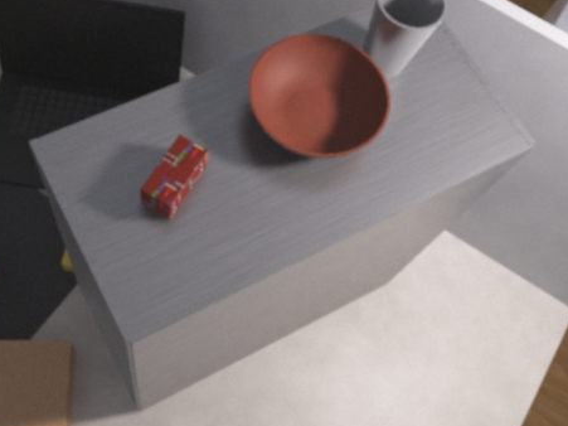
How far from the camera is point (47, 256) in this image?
3.925ft

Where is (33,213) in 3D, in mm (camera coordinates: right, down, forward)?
(-467, 1, 1224)

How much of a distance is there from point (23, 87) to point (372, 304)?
2.625 ft

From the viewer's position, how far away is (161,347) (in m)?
0.73

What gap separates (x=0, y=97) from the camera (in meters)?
1.29

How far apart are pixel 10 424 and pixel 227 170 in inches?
22.96

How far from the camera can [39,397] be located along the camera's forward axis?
102.7 centimetres

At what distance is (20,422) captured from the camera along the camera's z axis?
1.01m

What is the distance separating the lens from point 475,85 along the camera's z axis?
84.1cm

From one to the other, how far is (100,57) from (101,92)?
8.6 cm

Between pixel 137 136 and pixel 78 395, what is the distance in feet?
1.90

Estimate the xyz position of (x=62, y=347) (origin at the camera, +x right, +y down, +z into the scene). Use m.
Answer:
(-0.359, 0.218, 1.064)

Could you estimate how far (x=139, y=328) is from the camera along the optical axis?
65.2cm

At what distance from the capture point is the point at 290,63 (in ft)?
2.58

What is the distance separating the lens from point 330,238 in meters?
0.73

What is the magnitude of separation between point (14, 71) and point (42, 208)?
0.30 m

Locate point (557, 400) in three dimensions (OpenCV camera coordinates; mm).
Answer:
(864, 597, 2257)
